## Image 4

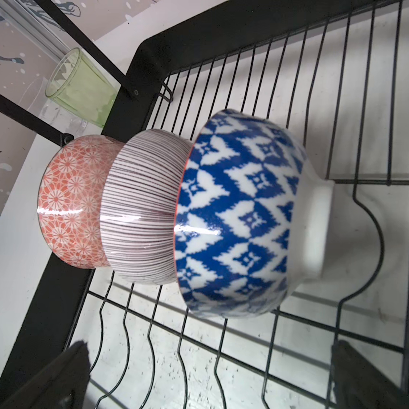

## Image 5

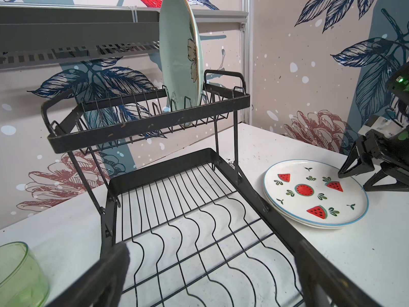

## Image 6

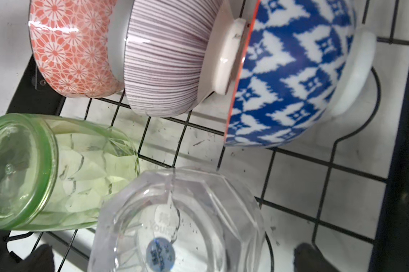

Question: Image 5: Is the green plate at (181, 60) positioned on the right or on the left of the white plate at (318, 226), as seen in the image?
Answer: Left

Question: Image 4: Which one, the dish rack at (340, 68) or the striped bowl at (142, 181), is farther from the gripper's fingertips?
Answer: The dish rack

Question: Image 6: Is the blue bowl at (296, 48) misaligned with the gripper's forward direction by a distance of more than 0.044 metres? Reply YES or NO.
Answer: YES

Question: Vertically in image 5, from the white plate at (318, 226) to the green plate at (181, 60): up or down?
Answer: Up

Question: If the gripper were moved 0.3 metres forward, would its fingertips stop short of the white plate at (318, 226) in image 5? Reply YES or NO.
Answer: NO

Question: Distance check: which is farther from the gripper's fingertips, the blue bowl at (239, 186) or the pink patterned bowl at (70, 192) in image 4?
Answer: The pink patterned bowl

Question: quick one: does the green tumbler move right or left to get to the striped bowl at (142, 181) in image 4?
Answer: Right

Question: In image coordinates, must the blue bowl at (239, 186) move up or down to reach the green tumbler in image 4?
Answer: Up

